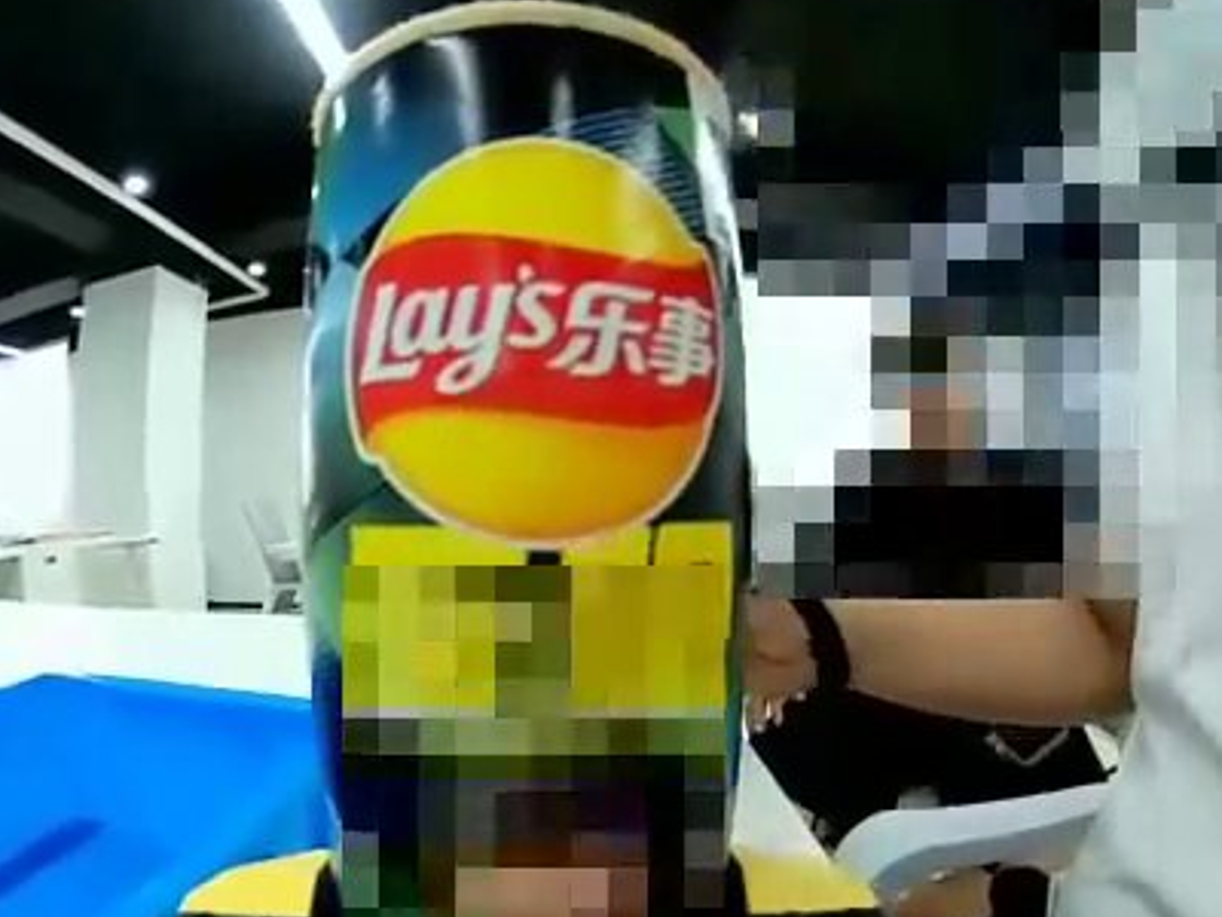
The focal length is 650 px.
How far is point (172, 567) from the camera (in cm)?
364.8
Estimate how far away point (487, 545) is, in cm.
6.8
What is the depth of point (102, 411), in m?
3.45
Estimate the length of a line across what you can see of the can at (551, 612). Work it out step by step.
Physical span ≈ 5.2 cm
Edges: (307, 612), (734, 612)
Span in the image = 734 - 307 = 427 px
